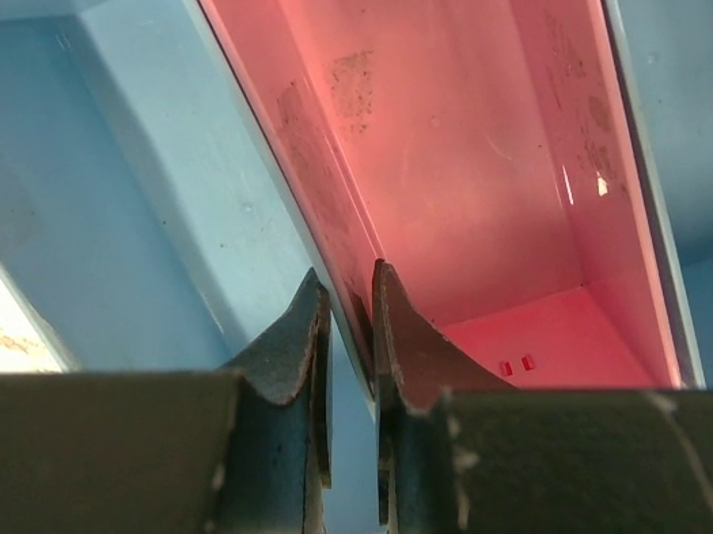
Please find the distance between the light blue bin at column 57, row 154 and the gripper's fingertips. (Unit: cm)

9.3 cm.

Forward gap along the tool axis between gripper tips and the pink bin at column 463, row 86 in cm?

5.6 cm.

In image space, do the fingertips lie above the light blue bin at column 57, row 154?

No.

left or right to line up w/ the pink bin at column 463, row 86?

Right.

